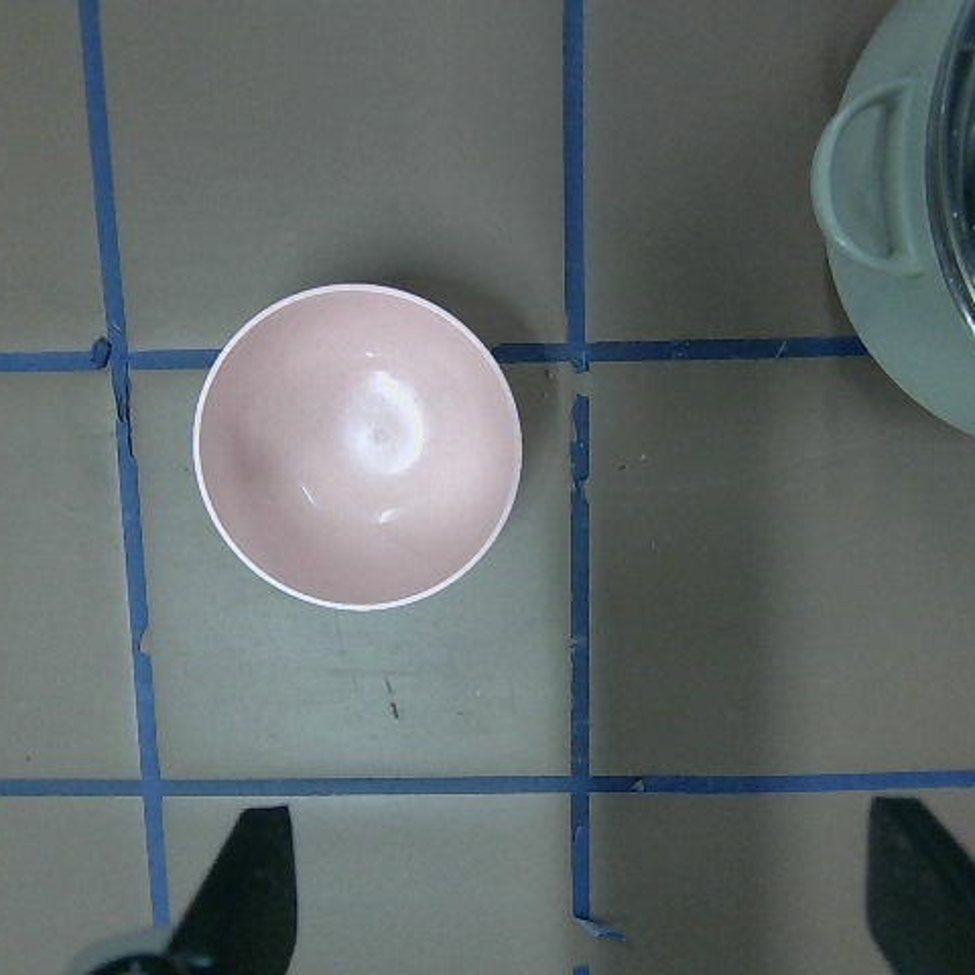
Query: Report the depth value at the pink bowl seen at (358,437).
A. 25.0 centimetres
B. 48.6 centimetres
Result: B.
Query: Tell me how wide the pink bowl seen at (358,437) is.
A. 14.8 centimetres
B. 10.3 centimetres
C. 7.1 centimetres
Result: A.
